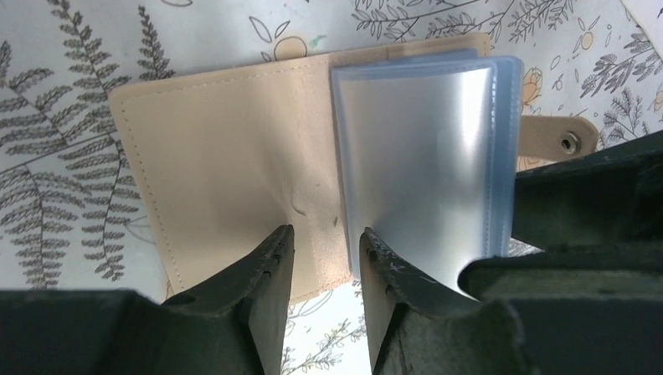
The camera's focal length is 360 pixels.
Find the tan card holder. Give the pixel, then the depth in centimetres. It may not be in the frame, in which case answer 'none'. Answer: <225, 151>, 13.0 cm
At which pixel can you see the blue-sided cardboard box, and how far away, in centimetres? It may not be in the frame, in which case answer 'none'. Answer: none
